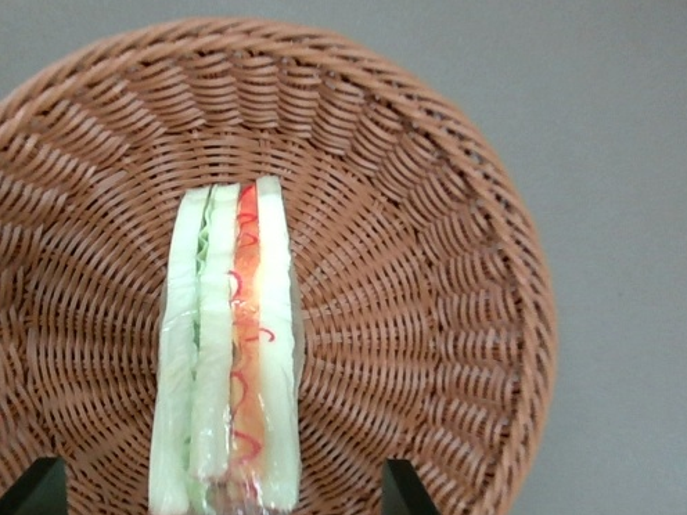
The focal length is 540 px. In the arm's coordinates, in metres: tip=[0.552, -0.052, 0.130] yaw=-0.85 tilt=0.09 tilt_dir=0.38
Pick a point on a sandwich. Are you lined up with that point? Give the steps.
Sandwich: pixel (226, 366)
Where the gripper would land: (229, 459)
Error right in the picture ≈ -0.002 m
Error up in the picture ≈ 0.027 m
Picture right, in the arm's axes = (cos(yaw), sin(yaw)) = (cos(-0.85), sin(-0.85)) = (0.660, -0.751)
Picture up, in the arm's axes = (-sin(yaw), cos(yaw)) = (0.751, 0.660)
Move = error right · picture right + error up · picture up = -0.002 · (0.660, -0.751) + 0.027 · (0.751, 0.660) = (0.019, 0.019) m
New position = tip + move = (0.552, -0.052) + (0.019, 0.019) = (0.571, -0.033) m
Length of the move = √(0.019² + 0.019²) = 0.027 m
Lined up (within 0.02 m)? 0.027 ≥ 0.02, so no
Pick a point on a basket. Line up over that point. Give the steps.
Basket: pixel (3, 303)
Where the gripper would land: (229, 459)
Error right in the picture ≈ -0.117 m
Error up in the picture ≈ 0.041 m
Picture right, in the arm's axes = (cos(yaw), sin(yaw)) = (cos(-0.85), sin(-0.85)) = (0.660, -0.751)
Picture up, in the arm's axes = (-sin(yaw), cos(yaw)) = (0.751, 0.660)
Move = error right · picture right + error up · picture up = -0.117 · (0.660, -0.751) + 0.041 · (0.751, 0.660) = (-0.046, 0.115) m
New position = tip + move = (0.552, -0.052) + (-0.046, 0.115) = (0.506, 0.063) m
Length of the move = √((-0.046)² + 0.115²) = 0.124 m
Already lined up (within 0.02 m)? 0.124 ≥ 0.02, so no
